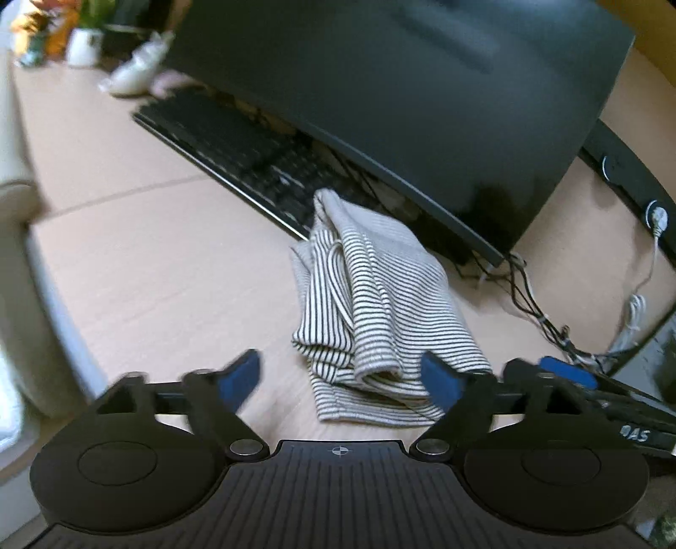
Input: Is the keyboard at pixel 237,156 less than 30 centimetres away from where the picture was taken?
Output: no
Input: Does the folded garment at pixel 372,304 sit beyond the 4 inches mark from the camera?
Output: yes
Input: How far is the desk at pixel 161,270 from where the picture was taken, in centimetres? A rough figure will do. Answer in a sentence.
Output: From the viewpoint of this photo, the desk at pixel 161,270 is 25 centimetres away.
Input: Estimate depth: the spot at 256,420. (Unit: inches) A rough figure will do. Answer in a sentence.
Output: The range from the camera to the spot at 256,420 is 8 inches.
